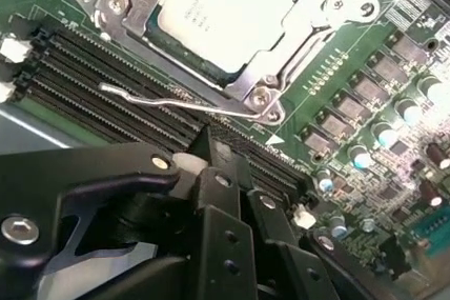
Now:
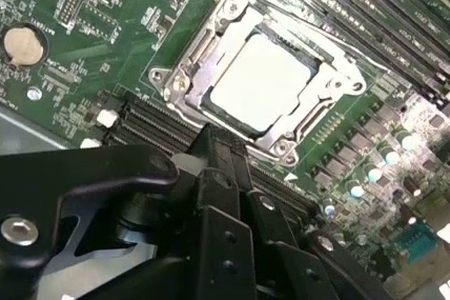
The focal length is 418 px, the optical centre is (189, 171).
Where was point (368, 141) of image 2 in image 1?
[380, 91]
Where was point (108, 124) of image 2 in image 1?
[17, 59]
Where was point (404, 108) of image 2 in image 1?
[433, 44]
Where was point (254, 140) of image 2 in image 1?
[223, 87]
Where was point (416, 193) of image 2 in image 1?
[444, 164]
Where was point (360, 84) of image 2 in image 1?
[371, 6]
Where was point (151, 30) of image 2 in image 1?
out of view
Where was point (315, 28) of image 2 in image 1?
out of view
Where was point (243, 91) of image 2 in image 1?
[203, 12]
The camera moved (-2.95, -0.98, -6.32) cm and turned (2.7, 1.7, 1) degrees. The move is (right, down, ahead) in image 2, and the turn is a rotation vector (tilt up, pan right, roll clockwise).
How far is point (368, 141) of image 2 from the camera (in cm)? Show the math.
Match in image 1: (380, 91)
Lens distortion: small
With the camera's turn undone = (380, 91) rotated by (-2.7, -1.7, -1) degrees = (363, 109)
Shift in y = 109 - 141 = -32 px
Pixels from centre = 109 - 171 = -62 px
Depth = (focal length * move down - pixels from centre * move ahead) / shift = (418 * (-0.98) - (-62) * (-6.32)) / (-32) = (-409.64 - 391.84) / (-32) = -801.48 / (-32) = 25.0 cm
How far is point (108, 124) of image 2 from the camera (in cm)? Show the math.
Match in image 1: (17, 59)
Lens distortion: small
With the camera's turn undone = (17, 59) rotated by (-2.7, -1.7, -1) degrees = (3, 82)
Shift in x = 3 - 108 = -105 px
Pixels from centre = 3 - 189 = -186 px
Depth = (focal length * move right - pixels from centre * move ahead) / shift = (418 * (-2.95) - (-186) * (-6.32)) / (-105) = (-1233.1 - 1175.52) / (-105) = -2408.62 / (-105) = 22.9 cm
